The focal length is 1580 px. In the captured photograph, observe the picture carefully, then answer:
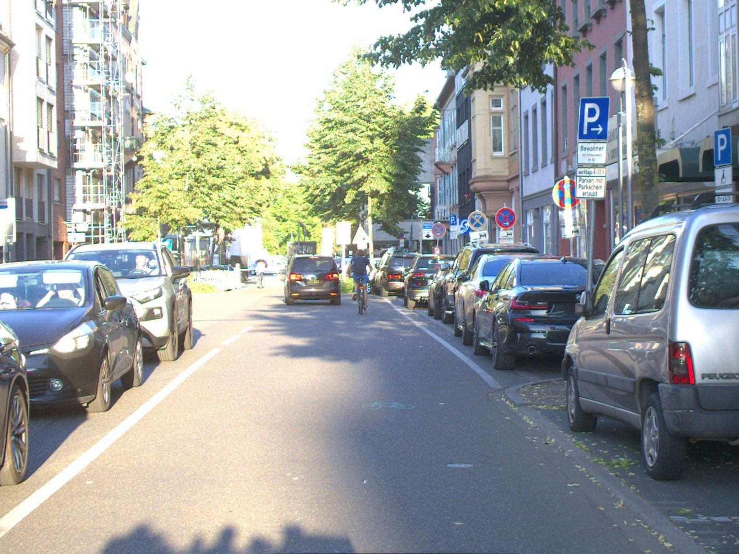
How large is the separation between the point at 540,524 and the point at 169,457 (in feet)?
12.1

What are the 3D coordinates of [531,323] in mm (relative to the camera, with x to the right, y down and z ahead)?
(1974, 569, 19245)

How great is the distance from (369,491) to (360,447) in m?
2.19

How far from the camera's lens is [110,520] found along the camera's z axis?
903 cm

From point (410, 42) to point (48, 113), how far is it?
50.7 m

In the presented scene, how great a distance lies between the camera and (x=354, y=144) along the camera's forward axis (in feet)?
230

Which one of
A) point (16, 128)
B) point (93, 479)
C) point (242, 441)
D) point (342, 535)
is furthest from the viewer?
point (16, 128)

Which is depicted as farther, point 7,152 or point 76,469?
point 7,152

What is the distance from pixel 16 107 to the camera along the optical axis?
6357 centimetres

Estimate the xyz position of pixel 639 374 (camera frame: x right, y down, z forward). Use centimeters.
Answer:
(188, 67, 1096)

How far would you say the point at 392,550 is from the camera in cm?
805

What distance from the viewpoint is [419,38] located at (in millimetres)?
16813

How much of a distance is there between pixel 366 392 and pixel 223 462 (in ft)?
19.3

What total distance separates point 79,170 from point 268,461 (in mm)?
68242

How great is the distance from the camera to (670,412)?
10.2 meters

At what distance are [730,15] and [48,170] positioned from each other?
47.2 meters

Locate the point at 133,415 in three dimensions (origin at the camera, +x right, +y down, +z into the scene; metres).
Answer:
(-2.21, 1.29, 14.83)

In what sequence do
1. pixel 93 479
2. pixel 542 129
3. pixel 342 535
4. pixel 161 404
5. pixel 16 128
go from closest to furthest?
pixel 342 535 → pixel 93 479 → pixel 161 404 → pixel 542 129 → pixel 16 128

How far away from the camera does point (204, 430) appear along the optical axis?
13.5 m

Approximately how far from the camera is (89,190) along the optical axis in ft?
257

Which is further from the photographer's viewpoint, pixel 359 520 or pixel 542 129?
pixel 542 129

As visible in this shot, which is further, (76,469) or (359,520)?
(76,469)

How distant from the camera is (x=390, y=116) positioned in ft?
234
